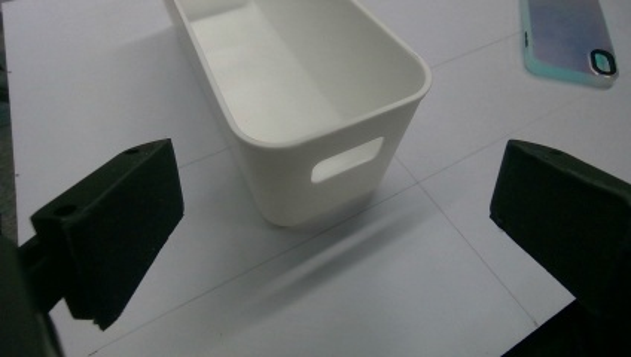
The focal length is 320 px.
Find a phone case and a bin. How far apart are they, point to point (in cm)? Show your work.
Phone case: at (570, 36), depth: about 31.1 cm
Bin: at (298, 112), depth: about 26.4 cm
Gap in the image plane: about 27.4 cm
Depth gap = 31.1 - 26.4 = 4.7 cm
Total distance = sqrt(gap in the image plane^2 + depth gap^2) = sqrt(27.4^2 + 4.7^2) = 27.8 cm
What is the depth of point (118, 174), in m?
0.069
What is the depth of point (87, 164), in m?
0.234
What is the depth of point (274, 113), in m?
0.263
